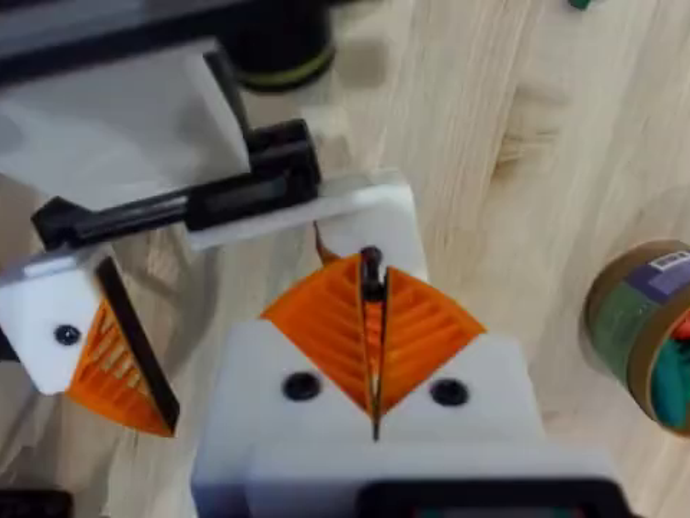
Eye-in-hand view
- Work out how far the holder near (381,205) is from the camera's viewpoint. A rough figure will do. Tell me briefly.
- Its depth is about 20 cm.
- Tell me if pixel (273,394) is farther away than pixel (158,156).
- no
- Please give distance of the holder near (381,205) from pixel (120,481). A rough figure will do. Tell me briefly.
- Straight line: 38 cm.
